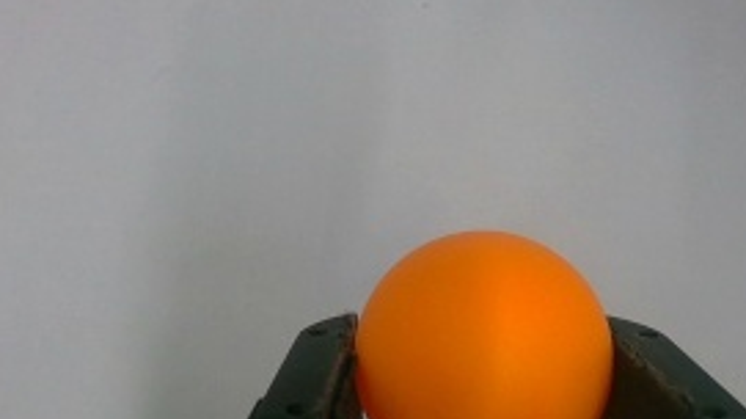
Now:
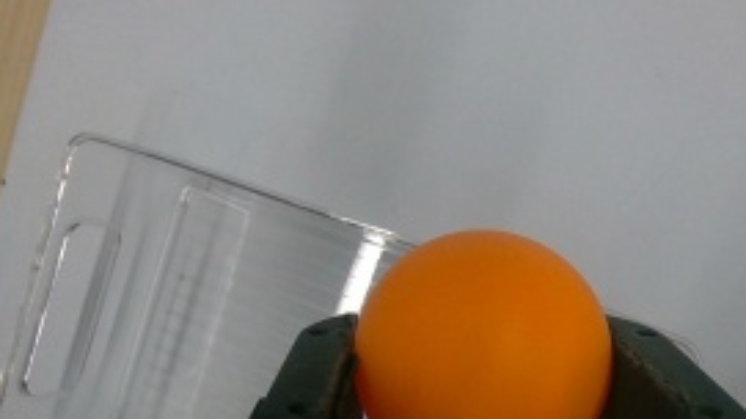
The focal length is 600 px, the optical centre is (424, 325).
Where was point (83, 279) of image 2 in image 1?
out of view
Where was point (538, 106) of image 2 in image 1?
out of view
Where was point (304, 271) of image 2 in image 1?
out of view
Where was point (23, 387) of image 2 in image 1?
out of view
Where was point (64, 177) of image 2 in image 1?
out of view
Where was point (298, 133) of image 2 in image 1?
out of view
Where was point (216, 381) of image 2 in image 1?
out of view
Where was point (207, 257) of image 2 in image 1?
out of view
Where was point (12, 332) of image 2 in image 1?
out of view
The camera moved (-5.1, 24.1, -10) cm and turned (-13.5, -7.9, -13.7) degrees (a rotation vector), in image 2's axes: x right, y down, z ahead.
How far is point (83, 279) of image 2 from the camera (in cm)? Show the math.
Match in image 1: out of view, so can't triangulate
Depth ≈ 34.0 cm
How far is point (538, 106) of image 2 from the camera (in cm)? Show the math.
Match in image 1: out of view, so can't triangulate
Depth ≈ 27.5 cm
